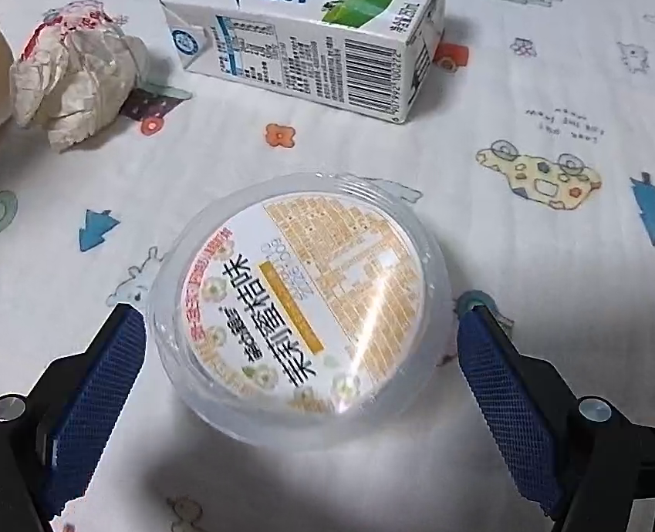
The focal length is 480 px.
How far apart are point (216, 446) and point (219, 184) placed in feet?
0.300

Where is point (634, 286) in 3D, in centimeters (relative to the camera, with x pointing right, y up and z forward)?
(10.4, -1.1, 13.7)

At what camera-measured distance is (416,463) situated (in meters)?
0.120

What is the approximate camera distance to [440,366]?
0.133 meters

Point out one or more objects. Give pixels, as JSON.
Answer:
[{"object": "round clear plastic tub", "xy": [305, 311]}]

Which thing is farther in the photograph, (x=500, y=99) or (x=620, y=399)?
(x=500, y=99)

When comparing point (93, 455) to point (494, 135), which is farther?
point (494, 135)

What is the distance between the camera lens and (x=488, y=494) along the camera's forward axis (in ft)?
0.376

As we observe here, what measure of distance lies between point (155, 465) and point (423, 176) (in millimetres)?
128

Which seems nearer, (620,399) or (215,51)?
(620,399)

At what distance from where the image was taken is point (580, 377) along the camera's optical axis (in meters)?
0.126

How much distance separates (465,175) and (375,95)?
0.145 feet

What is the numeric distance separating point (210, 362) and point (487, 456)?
0.078 m

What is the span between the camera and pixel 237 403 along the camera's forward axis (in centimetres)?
10.4

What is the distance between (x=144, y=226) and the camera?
16.0 cm

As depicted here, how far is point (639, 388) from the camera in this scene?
12.2cm

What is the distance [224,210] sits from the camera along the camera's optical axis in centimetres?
12.0

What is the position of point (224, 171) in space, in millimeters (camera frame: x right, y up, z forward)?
(-38, 34, 170)
